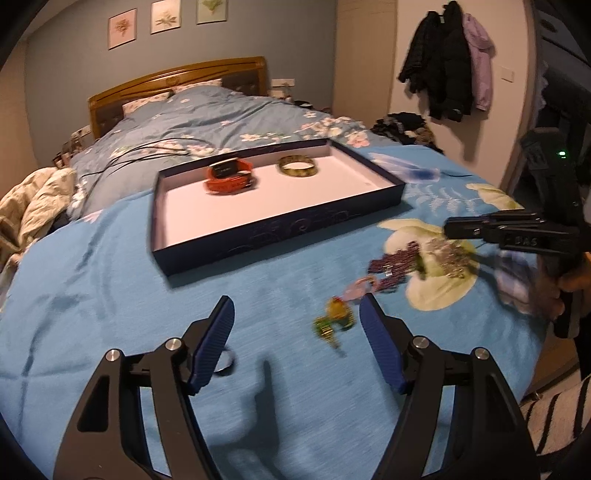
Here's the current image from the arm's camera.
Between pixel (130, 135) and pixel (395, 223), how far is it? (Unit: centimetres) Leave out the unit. 107.9
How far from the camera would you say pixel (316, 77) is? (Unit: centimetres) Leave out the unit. 211.9
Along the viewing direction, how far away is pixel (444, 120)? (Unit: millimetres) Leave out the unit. 1258
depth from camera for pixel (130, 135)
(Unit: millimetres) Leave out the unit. 734
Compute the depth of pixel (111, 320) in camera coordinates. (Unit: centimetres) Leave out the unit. 13.8
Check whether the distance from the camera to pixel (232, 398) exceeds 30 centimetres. No.
